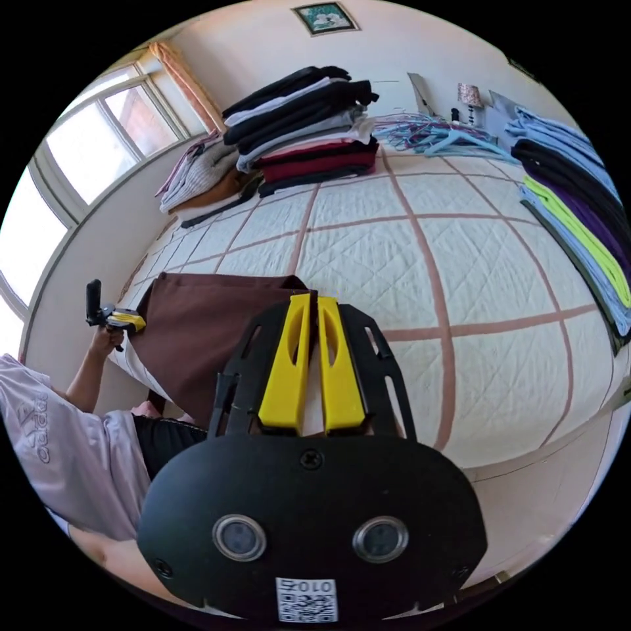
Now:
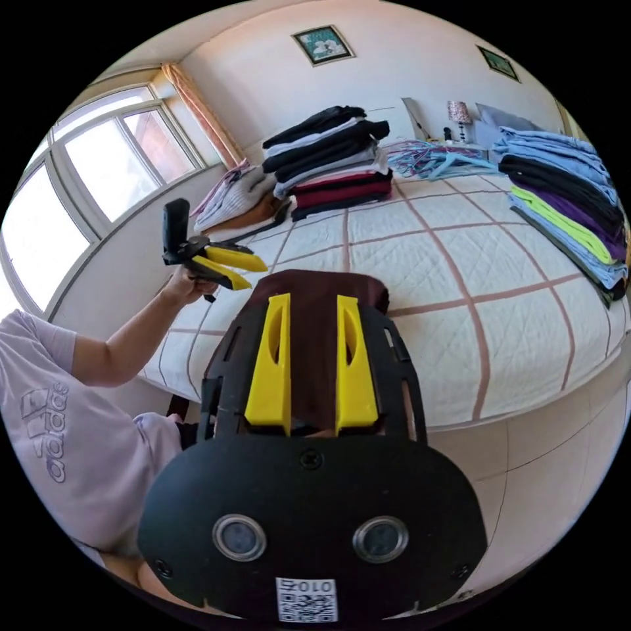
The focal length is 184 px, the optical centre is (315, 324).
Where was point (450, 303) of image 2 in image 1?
[417, 333]
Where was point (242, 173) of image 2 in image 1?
[206, 146]
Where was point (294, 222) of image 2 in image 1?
[260, 198]
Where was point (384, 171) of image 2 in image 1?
[365, 140]
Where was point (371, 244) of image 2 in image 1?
[332, 231]
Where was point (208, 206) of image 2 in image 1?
[172, 184]
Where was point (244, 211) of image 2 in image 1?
[207, 188]
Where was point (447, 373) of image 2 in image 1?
hidden
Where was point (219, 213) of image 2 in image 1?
[183, 192]
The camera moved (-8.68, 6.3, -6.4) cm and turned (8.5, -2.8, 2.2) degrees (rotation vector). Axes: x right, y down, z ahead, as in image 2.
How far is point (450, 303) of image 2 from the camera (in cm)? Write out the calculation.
Same point in image 1: (417, 333)
Lens distortion: too large to triangulate
Estimated depth: about 23.9 cm
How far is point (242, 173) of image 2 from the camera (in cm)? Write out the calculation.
Same point in image 1: (206, 146)
Lens distortion: too large to triangulate
Estimated depth: about 56.0 cm
